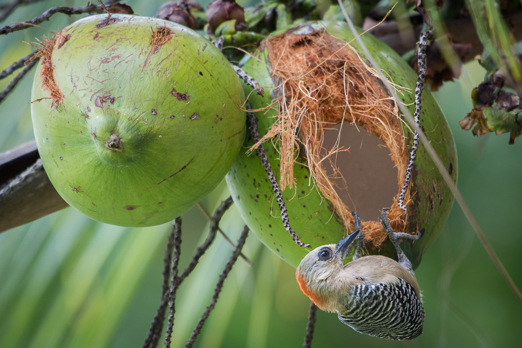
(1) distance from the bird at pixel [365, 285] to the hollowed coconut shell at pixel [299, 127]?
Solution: 0.138 meters
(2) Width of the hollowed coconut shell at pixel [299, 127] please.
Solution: 0.187 meters
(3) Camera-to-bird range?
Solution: 0.484 meters
